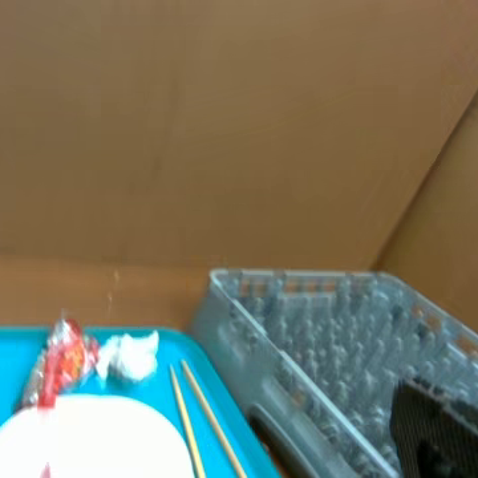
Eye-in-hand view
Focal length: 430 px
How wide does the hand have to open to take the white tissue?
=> 6.4 centimeters.
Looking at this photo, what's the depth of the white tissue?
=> 48.3 centimeters.
